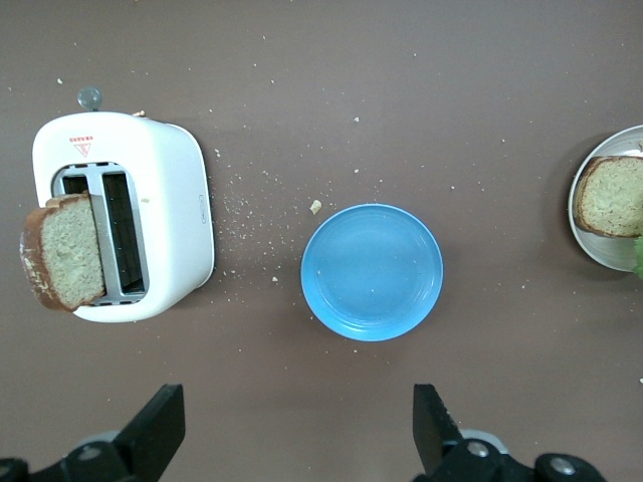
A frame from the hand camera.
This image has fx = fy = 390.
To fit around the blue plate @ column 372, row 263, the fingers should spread 196 mm.
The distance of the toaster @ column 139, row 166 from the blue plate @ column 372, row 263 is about 323 mm.
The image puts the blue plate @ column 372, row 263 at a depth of 557 mm.
